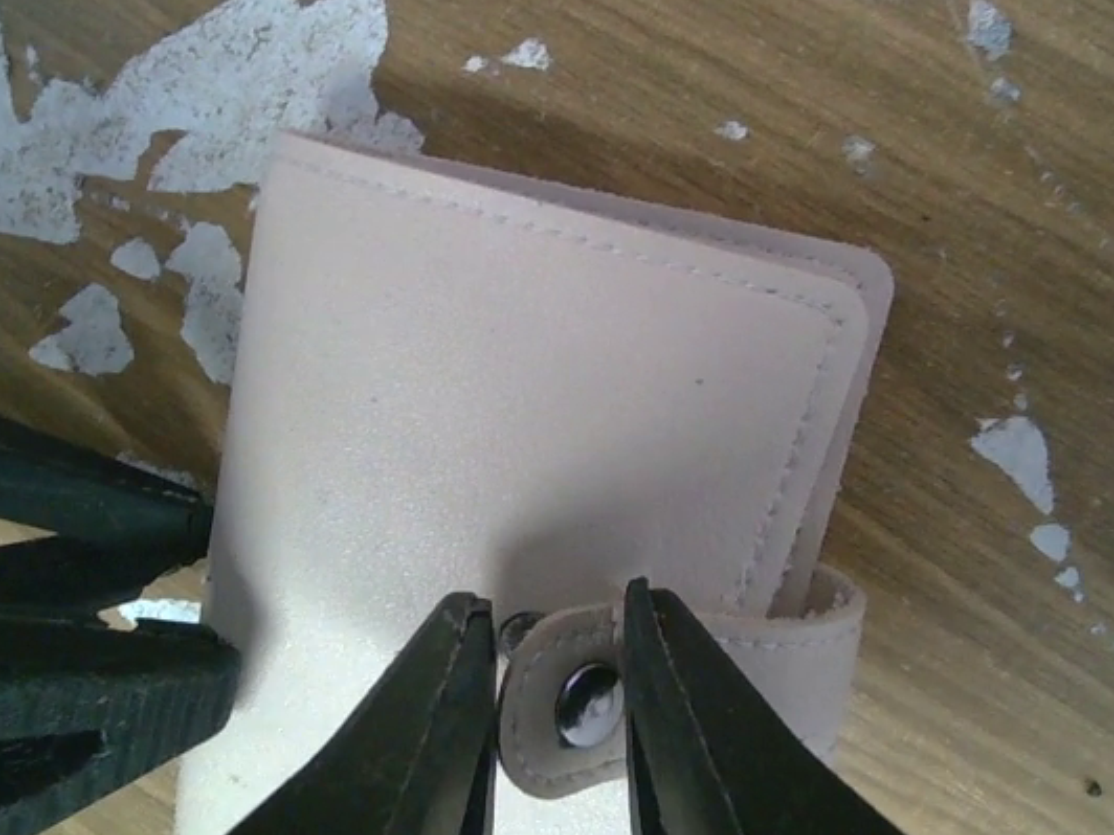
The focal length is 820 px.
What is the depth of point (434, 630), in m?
0.079
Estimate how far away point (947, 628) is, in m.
0.107
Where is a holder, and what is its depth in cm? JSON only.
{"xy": [532, 373], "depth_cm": 9.4}
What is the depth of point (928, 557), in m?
0.106
